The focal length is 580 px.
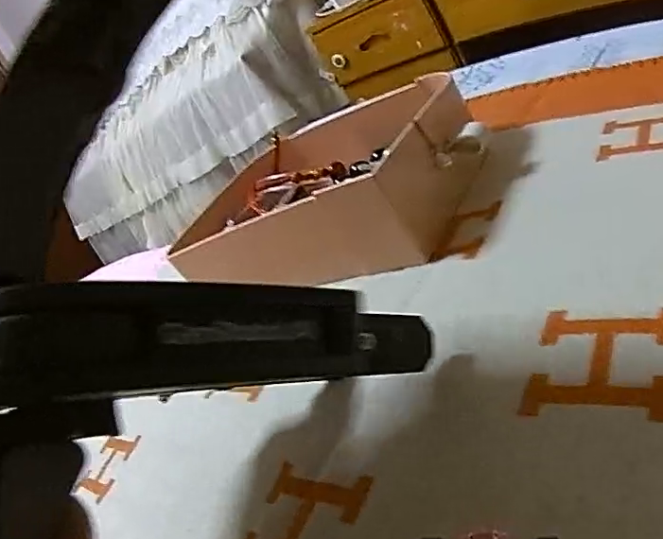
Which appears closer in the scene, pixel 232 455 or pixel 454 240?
pixel 232 455

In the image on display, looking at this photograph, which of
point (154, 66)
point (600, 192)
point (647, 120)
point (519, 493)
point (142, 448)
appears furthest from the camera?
point (154, 66)

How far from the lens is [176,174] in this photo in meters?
1.807

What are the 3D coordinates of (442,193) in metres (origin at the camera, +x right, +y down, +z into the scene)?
(0.051, -0.037, 0.272)

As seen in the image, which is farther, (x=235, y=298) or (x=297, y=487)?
(x=297, y=487)

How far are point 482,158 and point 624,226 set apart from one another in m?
0.123

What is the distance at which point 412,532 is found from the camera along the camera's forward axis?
0.145 m

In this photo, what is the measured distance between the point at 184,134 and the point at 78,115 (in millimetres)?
1662

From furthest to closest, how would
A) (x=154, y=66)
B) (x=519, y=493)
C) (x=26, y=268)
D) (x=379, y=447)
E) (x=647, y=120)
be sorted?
(x=154, y=66)
(x=647, y=120)
(x=379, y=447)
(x=519, y=493)
(x=26, y=268)

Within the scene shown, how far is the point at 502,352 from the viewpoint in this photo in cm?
18.2

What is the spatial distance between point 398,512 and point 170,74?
1.722 metres

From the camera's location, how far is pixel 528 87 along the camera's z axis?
1.245ft

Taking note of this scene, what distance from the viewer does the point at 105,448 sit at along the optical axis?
313 mm

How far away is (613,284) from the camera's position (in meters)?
0.177

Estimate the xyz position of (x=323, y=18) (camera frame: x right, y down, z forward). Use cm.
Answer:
(-5.0, -60.1, 130.0)

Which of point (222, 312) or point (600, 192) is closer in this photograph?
point (222, 312)

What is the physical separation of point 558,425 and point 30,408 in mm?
130

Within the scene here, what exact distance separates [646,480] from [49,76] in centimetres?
16.3

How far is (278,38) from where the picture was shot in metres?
1.428

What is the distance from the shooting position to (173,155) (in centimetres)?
176.1

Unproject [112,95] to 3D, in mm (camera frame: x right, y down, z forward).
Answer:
(-49, -39, 116)

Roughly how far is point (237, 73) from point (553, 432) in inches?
56.42

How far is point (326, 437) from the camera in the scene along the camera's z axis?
0.656ft
